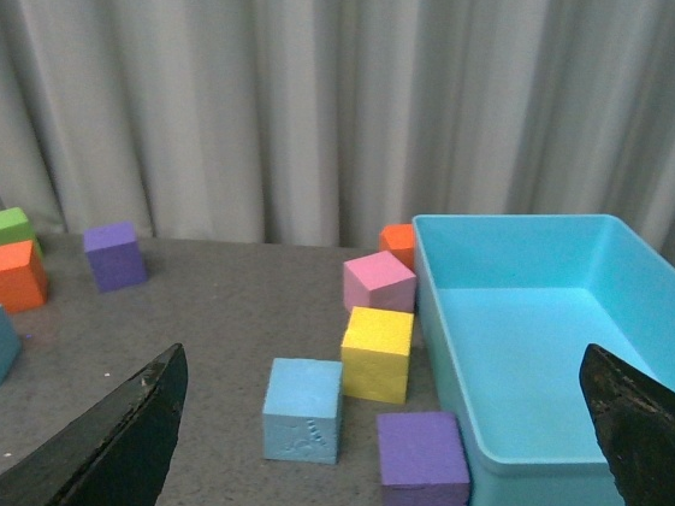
Find the real distance, not the image one, between the block at (303, 396) and the turquoise bin at (520, 290).
A. 345 mm
B. 560 mm
C. 212 mm
A. 345 mm

the block at (303, 396) how wide
A. 35 mm
B. 20 mm
C. 61 mm
C. 61 mm

Of the turquoise bin at (520, 290) and the block at (303, 396), which one is farther from the camera?
A. the turquoise bin
B. the block
A. the turquoise bin

